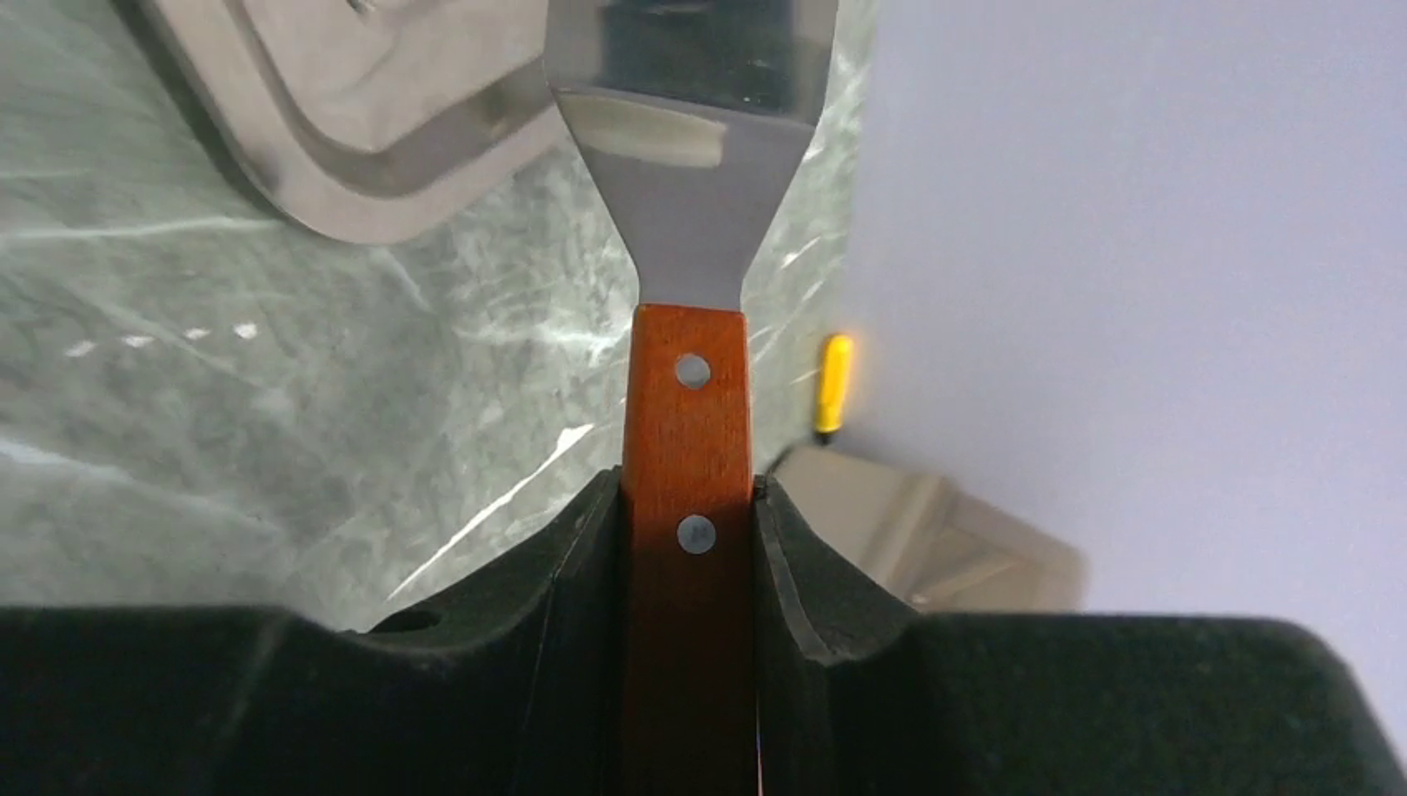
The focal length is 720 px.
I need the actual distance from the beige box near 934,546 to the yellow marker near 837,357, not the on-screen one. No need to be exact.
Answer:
156 mm.
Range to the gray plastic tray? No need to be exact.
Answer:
161 mm.
